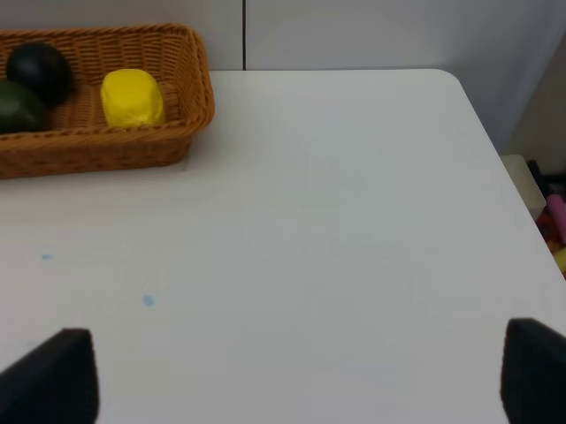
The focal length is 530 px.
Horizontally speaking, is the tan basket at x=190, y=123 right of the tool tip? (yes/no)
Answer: no
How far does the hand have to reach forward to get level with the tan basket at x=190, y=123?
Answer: 39.1 centimetres
